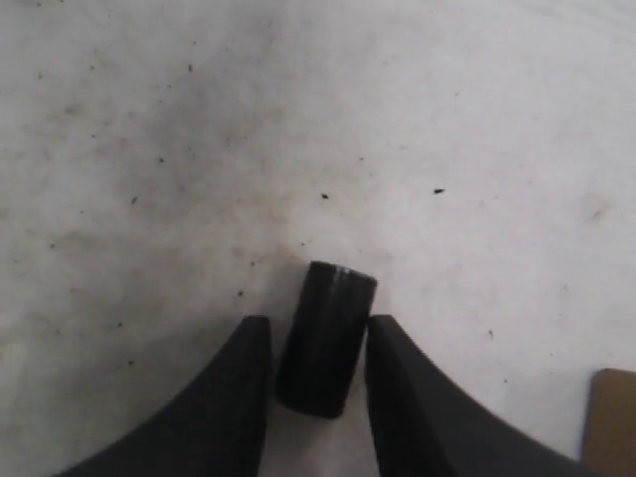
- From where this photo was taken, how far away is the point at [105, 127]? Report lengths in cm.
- ~11.7 centimetres
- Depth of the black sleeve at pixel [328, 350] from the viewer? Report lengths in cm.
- ~10.9 centimetres
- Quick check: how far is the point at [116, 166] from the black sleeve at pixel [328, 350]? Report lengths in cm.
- ~6.6 centimetres
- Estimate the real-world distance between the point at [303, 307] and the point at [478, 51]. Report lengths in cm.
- ~9.3 centimetres
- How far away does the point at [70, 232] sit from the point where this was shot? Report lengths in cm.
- ~11.3 centimetres
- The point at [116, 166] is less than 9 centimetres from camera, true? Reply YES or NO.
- NO
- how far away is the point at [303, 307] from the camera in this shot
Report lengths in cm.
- ~11.3 centimetres
